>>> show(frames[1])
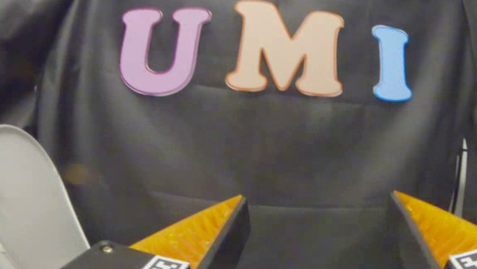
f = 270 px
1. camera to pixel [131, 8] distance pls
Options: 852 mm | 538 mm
852 mm
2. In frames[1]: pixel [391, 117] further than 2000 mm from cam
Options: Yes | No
No
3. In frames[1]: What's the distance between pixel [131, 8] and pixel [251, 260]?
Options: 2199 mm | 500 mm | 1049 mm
1049 mm
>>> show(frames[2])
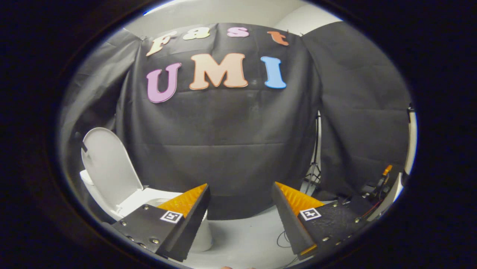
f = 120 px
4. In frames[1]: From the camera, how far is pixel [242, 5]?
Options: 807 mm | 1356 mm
807 mm
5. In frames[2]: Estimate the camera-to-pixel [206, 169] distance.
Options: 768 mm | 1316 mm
768 mm
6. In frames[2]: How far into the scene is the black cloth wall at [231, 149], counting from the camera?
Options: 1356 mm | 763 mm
763 mm
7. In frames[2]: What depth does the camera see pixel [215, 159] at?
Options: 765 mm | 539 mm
765 mm
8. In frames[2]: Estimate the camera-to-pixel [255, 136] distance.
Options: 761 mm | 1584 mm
761 mm
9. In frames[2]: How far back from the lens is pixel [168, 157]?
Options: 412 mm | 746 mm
746 mm
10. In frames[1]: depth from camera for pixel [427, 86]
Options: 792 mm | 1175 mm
792 mm
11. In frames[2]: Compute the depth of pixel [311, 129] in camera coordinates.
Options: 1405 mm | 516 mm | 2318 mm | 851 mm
851 mm
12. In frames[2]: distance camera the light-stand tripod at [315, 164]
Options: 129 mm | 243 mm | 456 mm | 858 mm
858 mm
